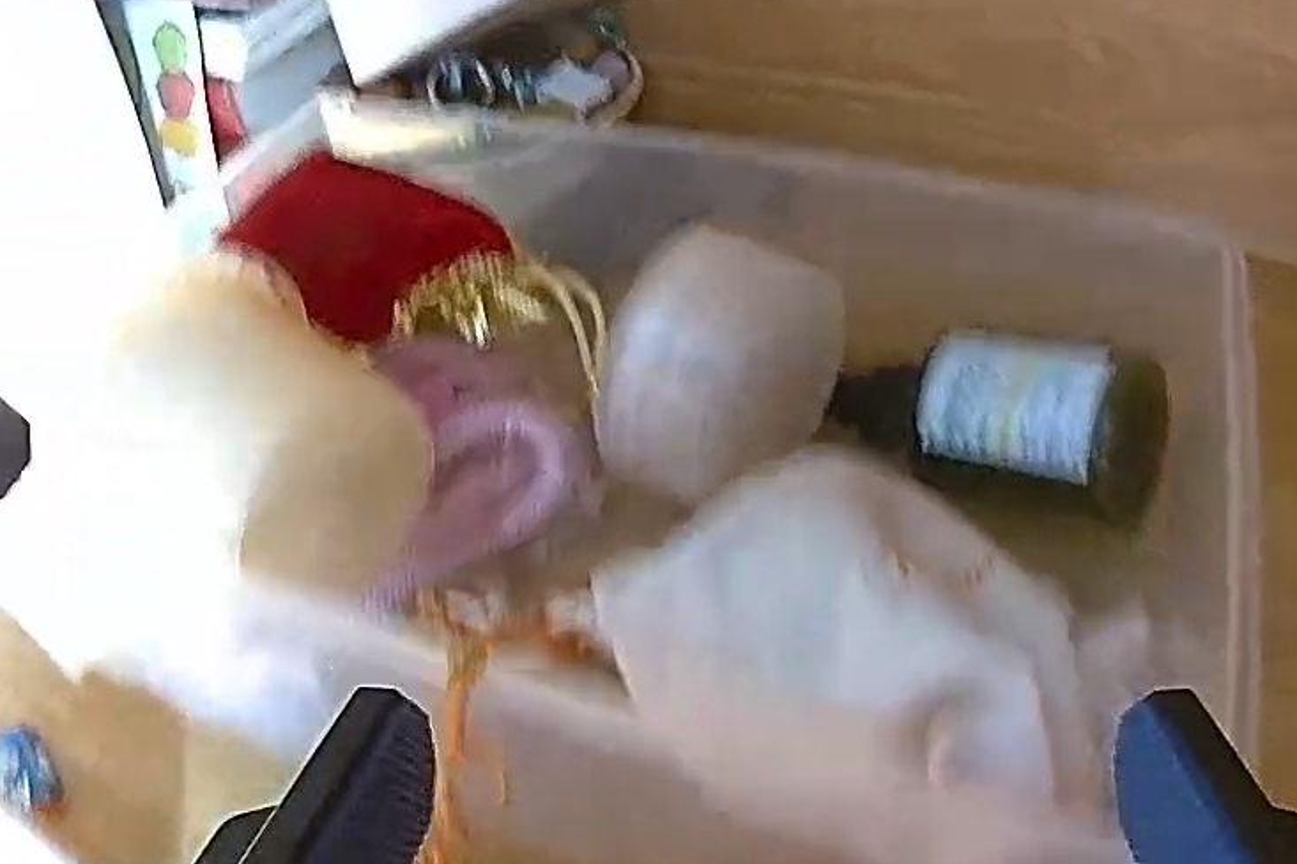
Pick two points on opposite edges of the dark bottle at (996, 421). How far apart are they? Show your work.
Real size ≈ 3.8 cm
Opposite edges: (985, 500), (1010, 334)
Size in pixels = √((1010 − 985)² + (500 − 334)²) = 168 px
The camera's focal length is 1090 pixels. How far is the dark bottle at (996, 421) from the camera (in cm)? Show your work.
Depth = focal length × real size ÷ size in pixels = 1090 × 3.8 ÷ 168 = 24.7 cm
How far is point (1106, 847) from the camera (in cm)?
13.7
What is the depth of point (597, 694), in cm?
15.2
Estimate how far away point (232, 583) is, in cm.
16.6
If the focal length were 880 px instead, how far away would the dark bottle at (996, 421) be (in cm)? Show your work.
Depth = focal length × real size ÷ size in pixels = 880 × 3.8 ÷ 168 = 19.9 cm
